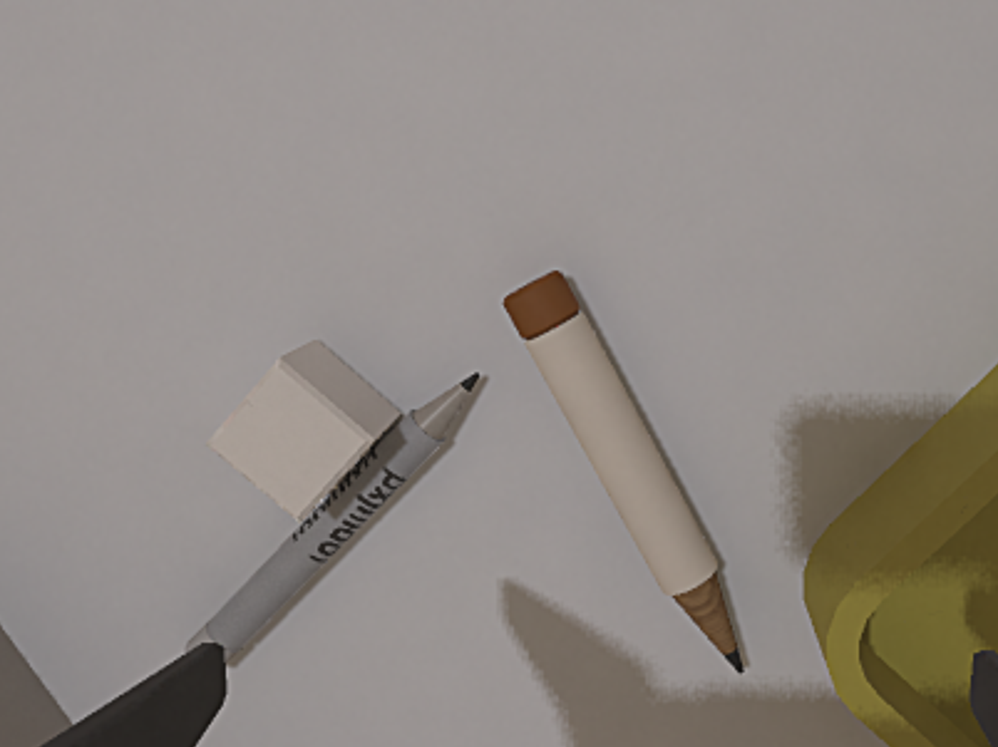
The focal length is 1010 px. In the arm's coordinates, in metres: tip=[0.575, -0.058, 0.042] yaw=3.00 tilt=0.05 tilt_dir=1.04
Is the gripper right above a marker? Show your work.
Marker: pixel (621, 452)
Where the gripper would land: (618, 486)
Error right in the picture ≈ 0.000 m
Error up in the picture ≈ 0.008 m
Picture right, in the arm's axes = (cos(yaw), sin(yaw)) = (cos(3.00), sin(3.00)) = (-0.990, 0.141)
Picture up, in the arm's axes = (-sin(yaw), cos(yaw)) = (-0.141, -0.990)
Move = error right × picture right + error up × picture up = 0.000 × (-0.990, 0.141) + 0.008 × (-0.141, -0.990) = (-0.001, -0.008) m
Goal = tip + move = (0.575, -0.058) + (-0.001, -0.008) = (0.574, -0.066) m
Distance to move = √((-0.001)² + (-0.008)²) = 0.008 m
Lined up (within 0.02 m)? 0.008 < 0.02, so yes
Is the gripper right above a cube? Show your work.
Cube: pixel (304, 428)
Where the gripper would land: (618, 486)
Error right in the picture ≈ -0.065 m
Error up in the picture ≈ 0.015 m
Picture right, in the arm's axes = (cos(yaw), sin(yaw)) = (cos(3.00), sin(3.00)) = (-0.990, 0.141)
Picture up, in the arm's axes = (-sin(yaw), cos(yaw)) = (-0.141, -0.990)
Move = error right × picture right + error up × picture up = -0.065 × (-0.990, 0.141) + 0.015 × (-0.141, -0.990) = (0.062, -0.024) m
Goal = tip + move = (0.575, -0.058) + (0.062, -0.024) = (0.637, -0.082) m
Distance to move = √(0.062² + (-0.024)²) = 0.066 m
Lined up (within 0.02 m)? 0.066 ≥ 0.02, so no
